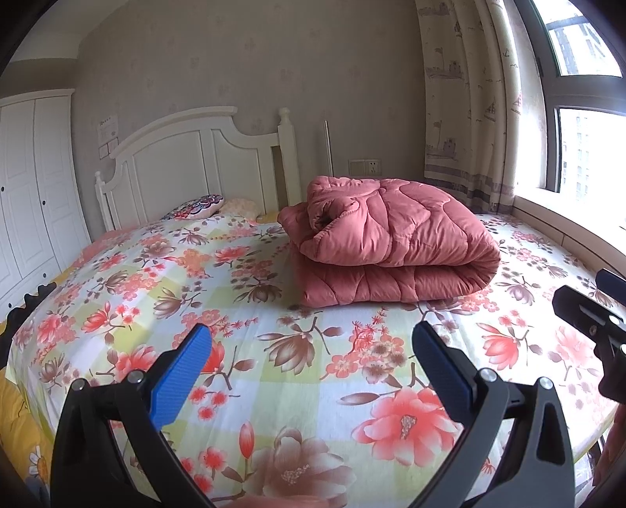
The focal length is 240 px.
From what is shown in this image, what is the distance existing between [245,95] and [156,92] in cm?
64.7

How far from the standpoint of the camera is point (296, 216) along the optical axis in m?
0.324

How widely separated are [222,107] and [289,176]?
0.551 meters

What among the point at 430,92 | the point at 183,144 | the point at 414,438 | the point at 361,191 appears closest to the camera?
the point at 414,438

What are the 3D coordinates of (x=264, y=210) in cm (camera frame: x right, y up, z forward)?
(-26.3, 23.6, 128.2)

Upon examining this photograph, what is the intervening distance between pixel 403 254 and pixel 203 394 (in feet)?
0.786

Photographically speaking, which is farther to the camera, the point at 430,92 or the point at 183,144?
the point at 183,144

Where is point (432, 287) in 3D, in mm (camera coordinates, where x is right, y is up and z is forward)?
(138, -39, 255)

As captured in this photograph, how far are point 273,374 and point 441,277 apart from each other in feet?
0.689

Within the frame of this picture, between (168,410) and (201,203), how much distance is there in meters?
1.105

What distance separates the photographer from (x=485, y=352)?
183mm

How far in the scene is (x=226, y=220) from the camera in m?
0.606

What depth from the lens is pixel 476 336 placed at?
206mm

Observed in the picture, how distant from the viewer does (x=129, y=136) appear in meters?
1.097

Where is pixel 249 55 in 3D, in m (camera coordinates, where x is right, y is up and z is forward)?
(-0.342, 1.083, 0.959)

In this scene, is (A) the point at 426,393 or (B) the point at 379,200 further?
(B) the point at 379,200

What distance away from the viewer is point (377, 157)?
117.3 centimetres

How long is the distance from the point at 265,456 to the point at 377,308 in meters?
0.203

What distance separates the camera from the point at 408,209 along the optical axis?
0.835 ft

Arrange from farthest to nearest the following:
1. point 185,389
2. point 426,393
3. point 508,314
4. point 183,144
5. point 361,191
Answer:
point 183,144 > point 361,191 > point 508,314 > point 426,393 > point 185,389

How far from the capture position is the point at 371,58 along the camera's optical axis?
93.5cm

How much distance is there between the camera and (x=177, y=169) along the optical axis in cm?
119.9
